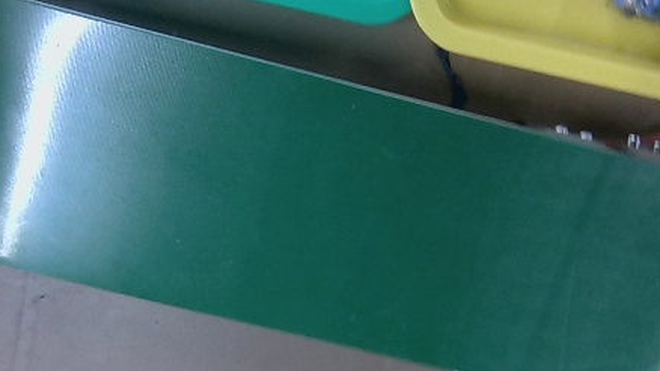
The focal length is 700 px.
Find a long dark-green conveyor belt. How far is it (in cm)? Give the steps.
Pixel: (44, 139)
Opposite edges: (242, 319), (304, 72)
Apparent size = sqrt((304 - 242)**2 + (319 - 72)**2) = 255 px
Real size ~ 14.5 cm
Depth = focal length * real size / apparent size = 700 * 14.5 / 255 = 39.8 cm
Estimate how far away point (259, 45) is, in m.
0.433
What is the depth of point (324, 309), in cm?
40.4
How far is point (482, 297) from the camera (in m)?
0.401
